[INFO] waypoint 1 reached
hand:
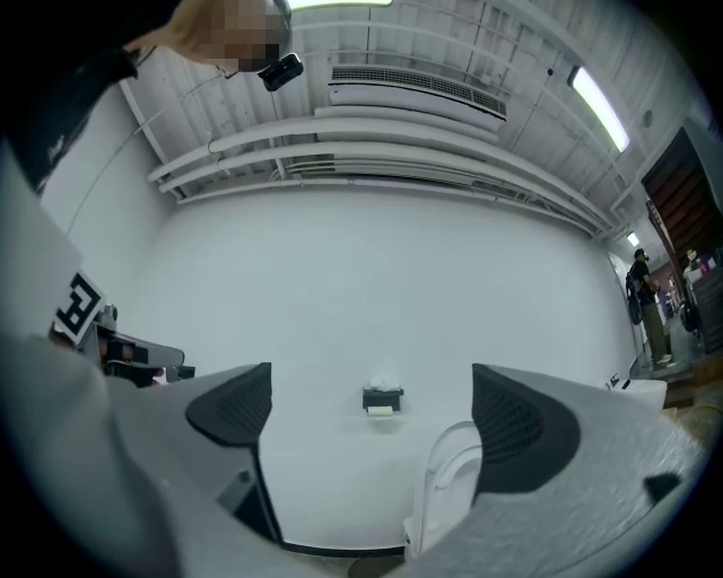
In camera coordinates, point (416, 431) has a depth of 62.0 centimeters.
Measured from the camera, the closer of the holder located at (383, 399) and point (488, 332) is the holder located at (383, 399).
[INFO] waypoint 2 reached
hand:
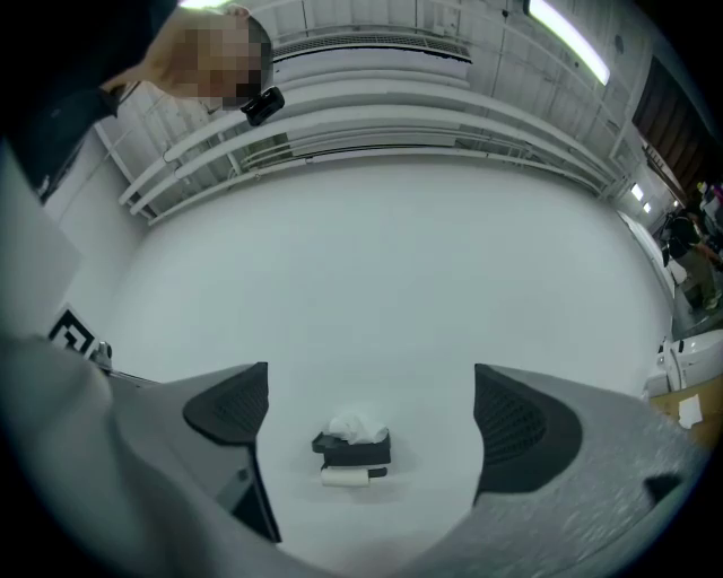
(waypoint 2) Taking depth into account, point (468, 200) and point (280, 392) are 119.6 centimeters apart.
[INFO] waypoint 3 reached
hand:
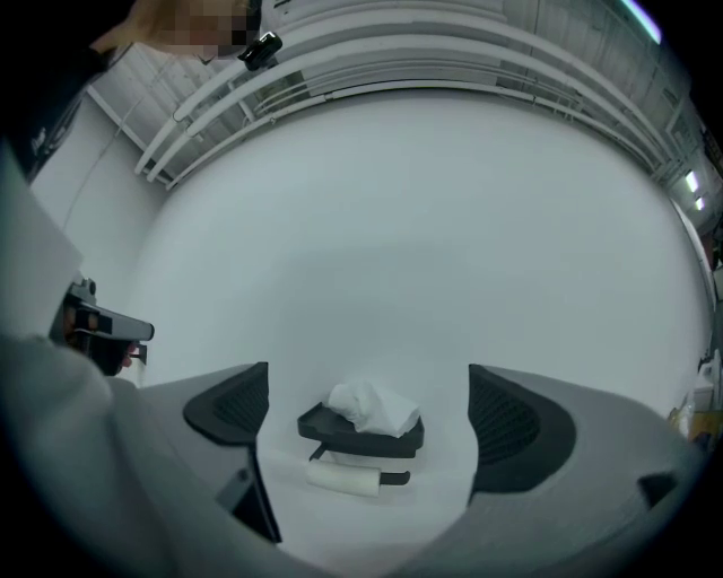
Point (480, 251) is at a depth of 31.5 centimeters.
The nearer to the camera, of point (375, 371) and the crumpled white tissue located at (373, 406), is the crumpled white tissue located at (373, 406).
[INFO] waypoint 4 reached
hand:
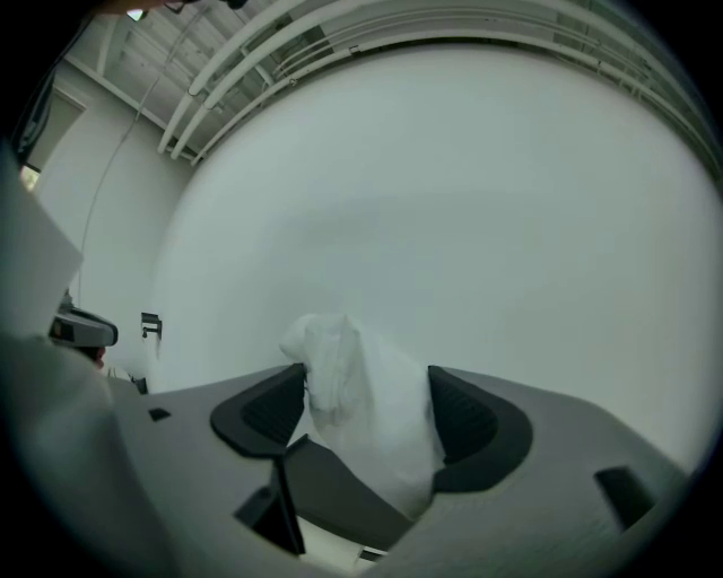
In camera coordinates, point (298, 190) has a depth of 31.4 centimeters.
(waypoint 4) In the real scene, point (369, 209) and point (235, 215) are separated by 41.6 centimeters, point to point.
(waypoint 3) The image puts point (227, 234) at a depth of 52.2 centimeters.
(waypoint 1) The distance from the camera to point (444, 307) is 90.4 centimeters.
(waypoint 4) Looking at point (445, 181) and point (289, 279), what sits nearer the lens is point (445, 181).
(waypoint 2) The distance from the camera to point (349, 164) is 109.4 centimeters.
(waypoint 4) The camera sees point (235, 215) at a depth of 40.2 centimeters.
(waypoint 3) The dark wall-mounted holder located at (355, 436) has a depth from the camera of 16.7 centimeters.
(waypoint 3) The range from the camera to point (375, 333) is 30.0 centimeters.
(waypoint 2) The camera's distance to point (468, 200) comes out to 79.9 centimeters.
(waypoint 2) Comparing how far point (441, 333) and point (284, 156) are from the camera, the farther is point (284, 156).
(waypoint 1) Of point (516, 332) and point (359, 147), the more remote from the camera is point (359, 147).
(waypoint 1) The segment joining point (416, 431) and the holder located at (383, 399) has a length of 25.2 centimeters.
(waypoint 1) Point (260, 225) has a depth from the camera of 115.6 centimeters.
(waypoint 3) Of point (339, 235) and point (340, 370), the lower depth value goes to point (340, 370).
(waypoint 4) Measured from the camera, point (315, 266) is 24.4 centimeters away.
